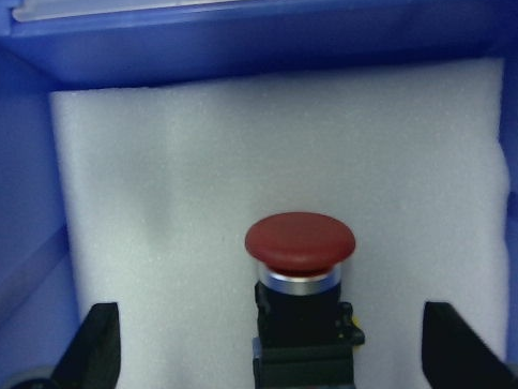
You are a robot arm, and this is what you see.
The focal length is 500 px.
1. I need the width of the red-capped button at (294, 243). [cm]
Around 3.7 centimetres.
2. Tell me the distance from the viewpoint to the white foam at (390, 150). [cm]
Around 19.0 centimetres.
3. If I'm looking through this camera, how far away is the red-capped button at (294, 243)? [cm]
Around 16.7 centimetres.
